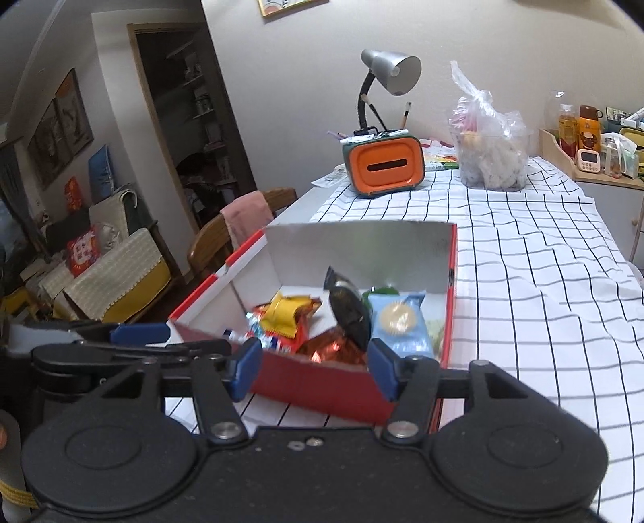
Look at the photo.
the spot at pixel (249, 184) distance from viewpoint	2.804 meters
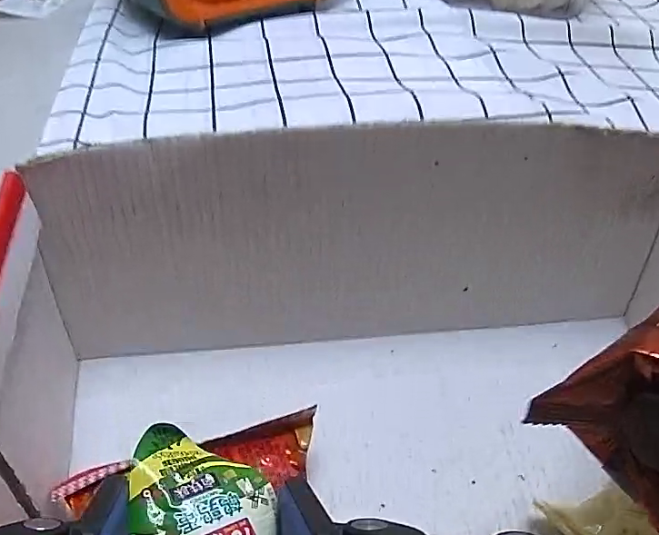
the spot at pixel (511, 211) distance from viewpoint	0.273 meters
